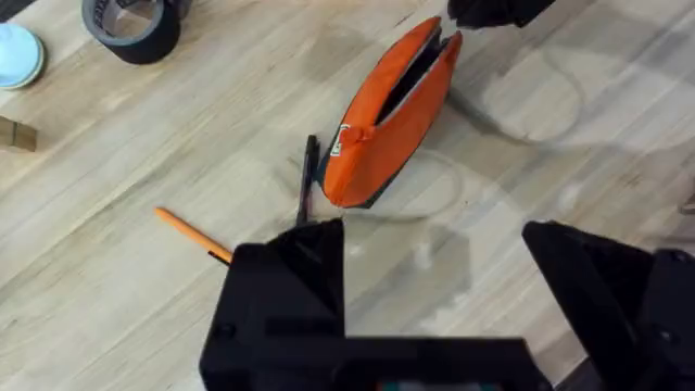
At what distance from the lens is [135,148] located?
48.0 cm

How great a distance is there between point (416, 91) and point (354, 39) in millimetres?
154

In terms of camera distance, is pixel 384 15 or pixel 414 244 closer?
pixel 414 244

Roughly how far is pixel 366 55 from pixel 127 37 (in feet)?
0.98

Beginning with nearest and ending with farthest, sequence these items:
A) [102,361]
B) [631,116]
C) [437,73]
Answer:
[437,73] < [102,361] < [631,116]

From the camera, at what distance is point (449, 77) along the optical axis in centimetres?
42.3

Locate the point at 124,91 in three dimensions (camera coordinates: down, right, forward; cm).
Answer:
(-13.3, -27.1, 48.8)

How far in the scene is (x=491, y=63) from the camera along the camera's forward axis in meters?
0.49

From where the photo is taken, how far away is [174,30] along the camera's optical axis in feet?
1.57

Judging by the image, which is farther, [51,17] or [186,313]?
[51,17]

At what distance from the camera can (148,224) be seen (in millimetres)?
470

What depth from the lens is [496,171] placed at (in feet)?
1.57

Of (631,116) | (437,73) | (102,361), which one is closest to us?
(437,73)

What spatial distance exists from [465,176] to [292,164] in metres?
0.21

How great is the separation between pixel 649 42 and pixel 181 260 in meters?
0.64

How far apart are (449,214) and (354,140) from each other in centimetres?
16.2

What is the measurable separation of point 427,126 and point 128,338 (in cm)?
41.6

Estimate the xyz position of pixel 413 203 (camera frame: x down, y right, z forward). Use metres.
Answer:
(0.005, 0.083, 0.475)

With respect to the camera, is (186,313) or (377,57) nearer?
(186,313)

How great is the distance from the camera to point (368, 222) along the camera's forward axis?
0.47 m

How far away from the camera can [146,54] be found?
47.3 cm

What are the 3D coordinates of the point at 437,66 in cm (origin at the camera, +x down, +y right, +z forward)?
(-13.4, 9.3, 39.8)

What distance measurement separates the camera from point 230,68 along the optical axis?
49.2 centimetres
